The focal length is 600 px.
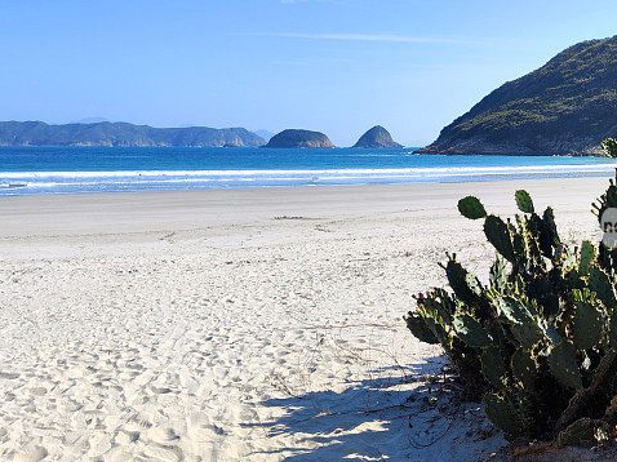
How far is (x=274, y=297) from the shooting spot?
7.73 metres

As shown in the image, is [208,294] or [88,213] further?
[88,213]

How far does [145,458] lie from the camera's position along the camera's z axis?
386 cm

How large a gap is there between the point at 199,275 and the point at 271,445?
5.58 meters

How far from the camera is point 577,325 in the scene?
3.12 meters

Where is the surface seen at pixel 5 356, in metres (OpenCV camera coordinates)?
(-2.76, 1.16, 5.87)

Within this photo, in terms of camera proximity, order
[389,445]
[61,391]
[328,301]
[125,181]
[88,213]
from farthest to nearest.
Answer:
1. [125,181]
2. [88,213]
3. [328,301]
4. [61,391]
5. [389,445]

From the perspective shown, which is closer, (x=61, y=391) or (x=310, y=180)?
(x=61, y=391)

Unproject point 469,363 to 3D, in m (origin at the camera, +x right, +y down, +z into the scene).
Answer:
(1.14, 0.93, 4.15)

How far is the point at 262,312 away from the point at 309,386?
2.24m

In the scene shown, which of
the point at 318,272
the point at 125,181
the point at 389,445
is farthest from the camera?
the point at 125,181

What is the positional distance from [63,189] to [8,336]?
24041mm

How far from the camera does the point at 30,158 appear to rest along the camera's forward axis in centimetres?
8396

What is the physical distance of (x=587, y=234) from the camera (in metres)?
11.4

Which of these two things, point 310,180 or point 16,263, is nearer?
point 16,263

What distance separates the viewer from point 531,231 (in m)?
4.38

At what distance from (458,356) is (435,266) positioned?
197 inches

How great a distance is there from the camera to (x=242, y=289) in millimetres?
8227

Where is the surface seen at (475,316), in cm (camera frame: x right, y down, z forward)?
(117, 60, 412)

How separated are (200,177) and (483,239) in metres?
27.7

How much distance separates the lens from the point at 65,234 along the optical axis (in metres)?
14.5

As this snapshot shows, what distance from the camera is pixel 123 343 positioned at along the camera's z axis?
6.10m

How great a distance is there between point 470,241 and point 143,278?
5.75 m
